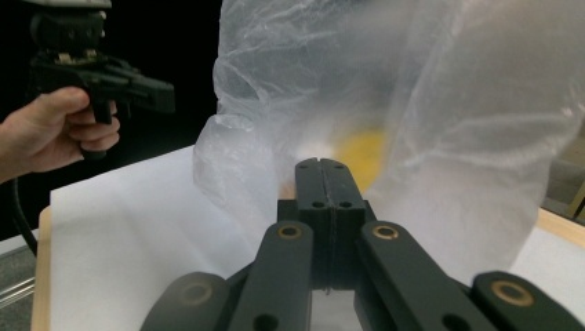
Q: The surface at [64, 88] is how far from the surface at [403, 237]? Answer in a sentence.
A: It's about 31.7 centimetres.
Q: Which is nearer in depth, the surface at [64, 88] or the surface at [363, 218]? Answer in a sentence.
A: The surface at [363, 218] sits closer.
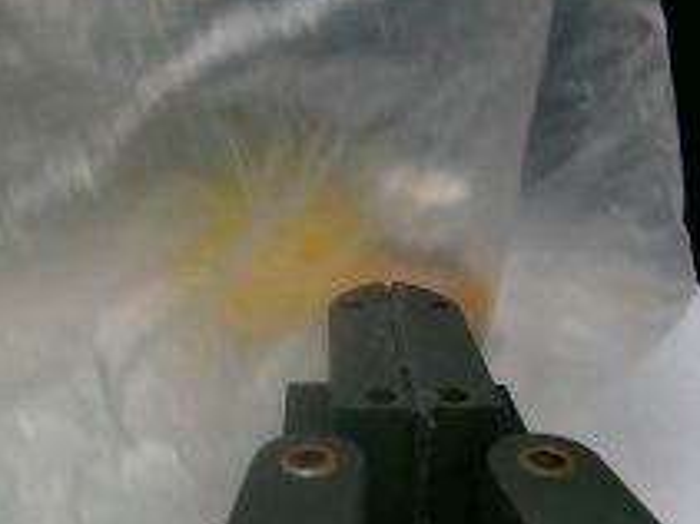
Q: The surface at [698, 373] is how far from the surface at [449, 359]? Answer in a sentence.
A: It's about 43.0 centimetres.
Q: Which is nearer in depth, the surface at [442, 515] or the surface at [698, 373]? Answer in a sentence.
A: The surface at [442, 515] sits closer.
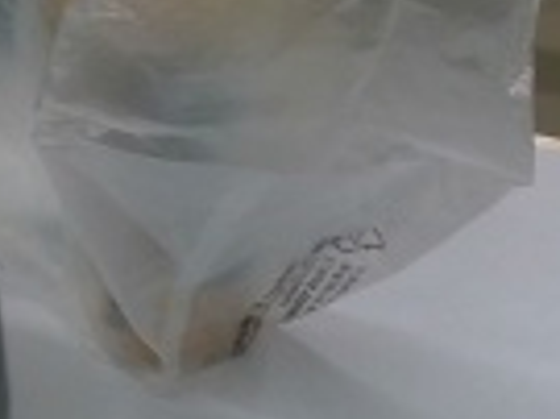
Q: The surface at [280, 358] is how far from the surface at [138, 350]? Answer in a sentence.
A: It's about 5.1 centimetres.
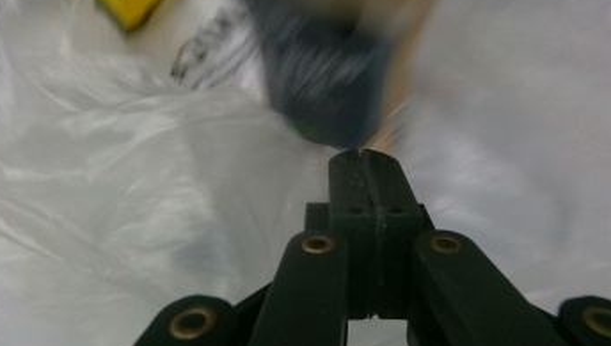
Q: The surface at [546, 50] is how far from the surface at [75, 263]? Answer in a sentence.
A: It's about 24.9 centimetres.
